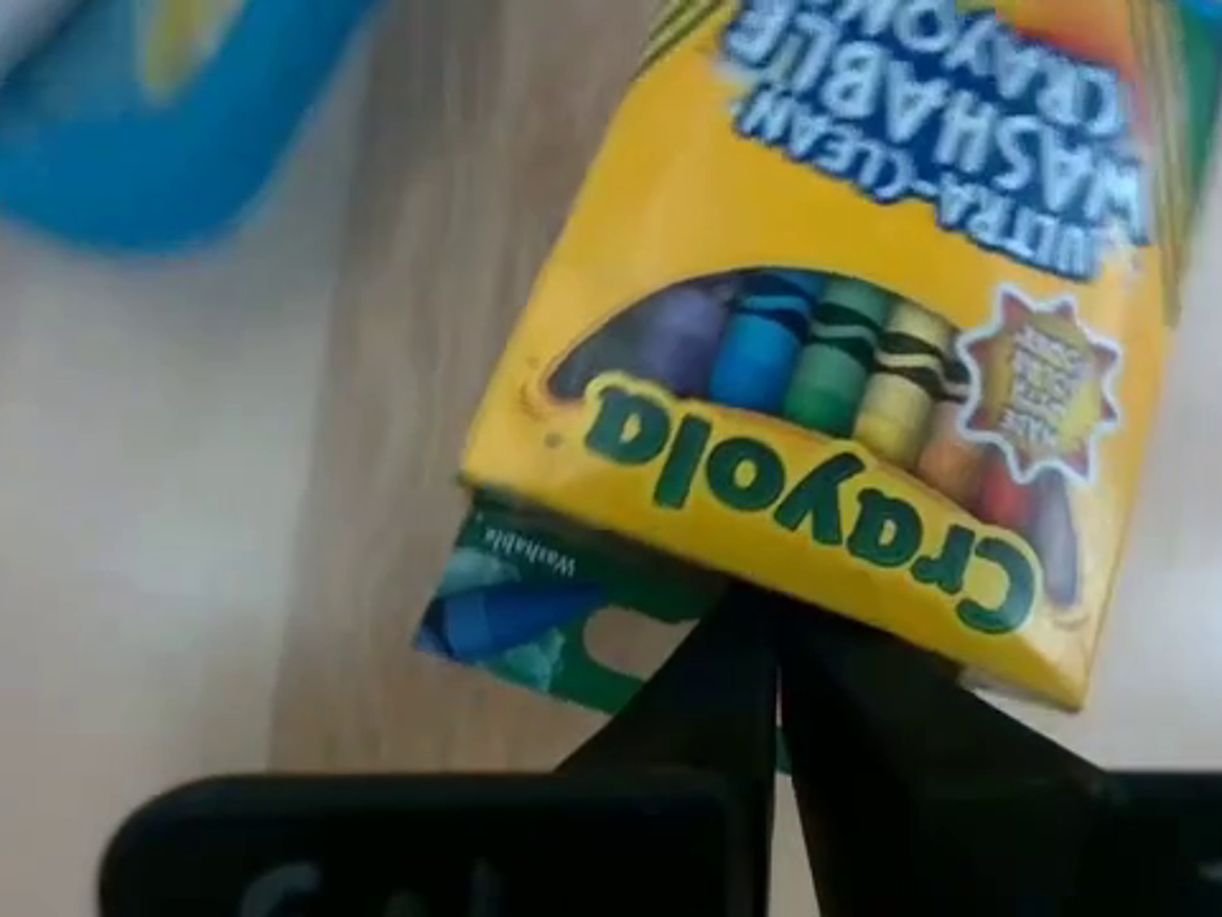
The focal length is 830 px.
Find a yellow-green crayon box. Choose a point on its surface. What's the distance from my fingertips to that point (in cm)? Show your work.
Where the fingertips would meet: at (774, 610), depth ≈ 11.0 cm
Yellow-green crayon box: at (828, 380), depth ≈ 8.0 cm
Forward = object depth - fingertip depth = 8.0 - 11.0 = -3.0 cm
Right of the fingertips ≈ 0.3 cm
Down from the fingertips ≈ -2.7 cm
Straight-line distance = √(forward² + right² + down²) = √((-3.0)² + 0.3² + (-2.7)²) = 4.0 cm
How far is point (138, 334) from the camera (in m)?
0.126
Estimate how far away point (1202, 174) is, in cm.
9.2
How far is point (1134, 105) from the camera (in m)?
0.088
